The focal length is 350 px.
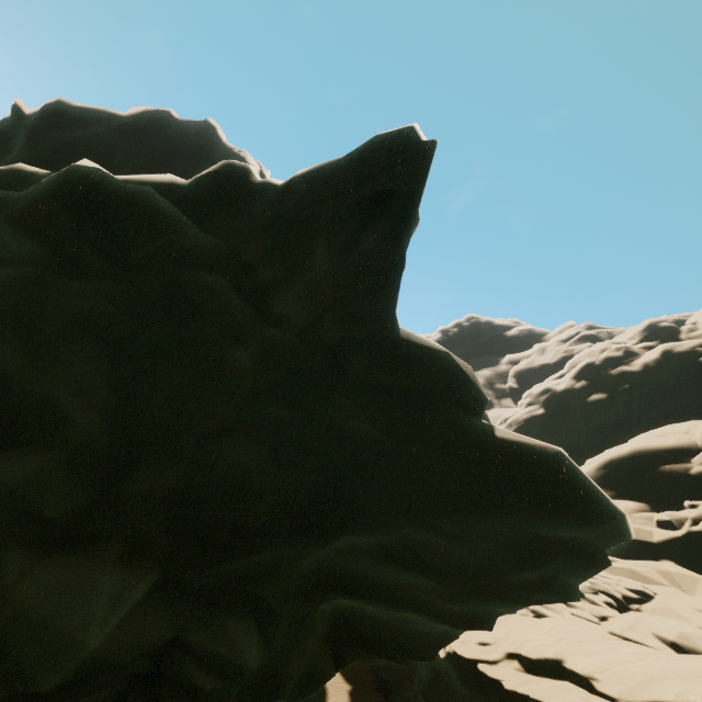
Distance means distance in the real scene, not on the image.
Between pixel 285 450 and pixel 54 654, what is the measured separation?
215cm

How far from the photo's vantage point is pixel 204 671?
10.1 ft

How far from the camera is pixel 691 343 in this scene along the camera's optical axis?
37.4 metres

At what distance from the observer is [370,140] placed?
478cm

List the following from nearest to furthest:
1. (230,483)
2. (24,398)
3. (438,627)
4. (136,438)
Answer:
1. (230,483)
2. (136,438)
3. (24,398)
4. (438,627)

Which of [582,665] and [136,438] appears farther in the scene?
[582,665]

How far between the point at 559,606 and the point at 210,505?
20.3 m

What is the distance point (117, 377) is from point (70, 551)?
162 cm

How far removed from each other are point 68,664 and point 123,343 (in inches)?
96.6

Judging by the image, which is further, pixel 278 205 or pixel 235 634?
pixel 278 205

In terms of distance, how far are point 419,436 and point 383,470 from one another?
2.07 ft

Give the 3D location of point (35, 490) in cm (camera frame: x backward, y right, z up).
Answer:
(-335, -301, -133)

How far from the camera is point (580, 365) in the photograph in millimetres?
45219

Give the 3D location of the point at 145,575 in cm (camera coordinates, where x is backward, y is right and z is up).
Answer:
(-323, -189, -206)

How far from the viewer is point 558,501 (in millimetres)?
3162

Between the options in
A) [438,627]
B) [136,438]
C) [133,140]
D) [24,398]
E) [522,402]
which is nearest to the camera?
[136,438]

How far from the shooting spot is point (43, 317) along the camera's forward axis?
11.4ft

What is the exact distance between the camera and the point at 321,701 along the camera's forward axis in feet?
79.5

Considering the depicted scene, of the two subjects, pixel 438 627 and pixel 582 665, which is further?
pixel 582 665

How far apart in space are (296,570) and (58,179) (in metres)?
5.02

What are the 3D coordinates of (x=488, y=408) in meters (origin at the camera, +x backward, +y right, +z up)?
(-63.97, 25.09, -10.49)

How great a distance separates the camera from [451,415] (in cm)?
415

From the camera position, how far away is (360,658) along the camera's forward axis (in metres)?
6.20
